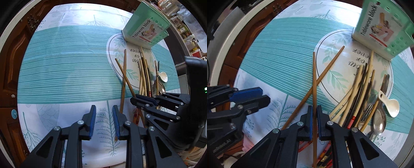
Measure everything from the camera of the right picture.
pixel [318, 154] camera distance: 0.14 m
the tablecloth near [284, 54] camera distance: 0.17 m
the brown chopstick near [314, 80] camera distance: 0.15 m
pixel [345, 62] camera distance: 0.16 m
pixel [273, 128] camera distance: 0.15 m
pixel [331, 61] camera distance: 0.16 m
